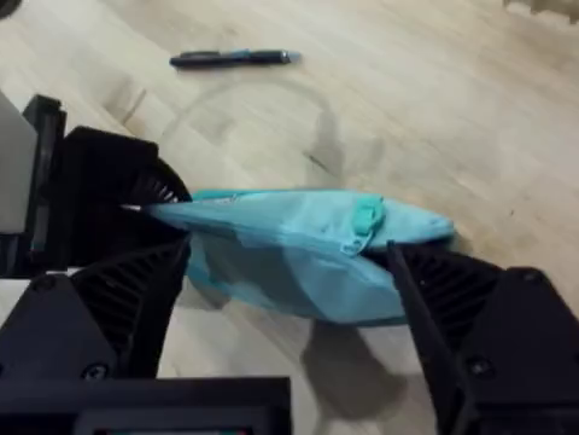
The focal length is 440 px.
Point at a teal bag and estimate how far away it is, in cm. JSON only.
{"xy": [281, 241], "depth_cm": 27.1}
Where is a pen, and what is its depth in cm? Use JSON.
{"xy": [196, 59], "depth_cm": 44.5}
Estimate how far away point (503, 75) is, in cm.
33.6
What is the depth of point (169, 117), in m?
0.450
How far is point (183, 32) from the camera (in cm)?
47.5
